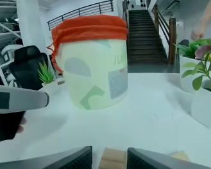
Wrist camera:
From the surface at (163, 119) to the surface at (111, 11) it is 640.8 centimeters.
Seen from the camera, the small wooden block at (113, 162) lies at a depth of 9.0 centimeters.
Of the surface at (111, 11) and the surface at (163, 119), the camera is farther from the surface at (111, 11).
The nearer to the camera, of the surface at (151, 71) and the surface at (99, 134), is the surface at (99, 134).
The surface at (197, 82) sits 11.4 centimeters from the camera.
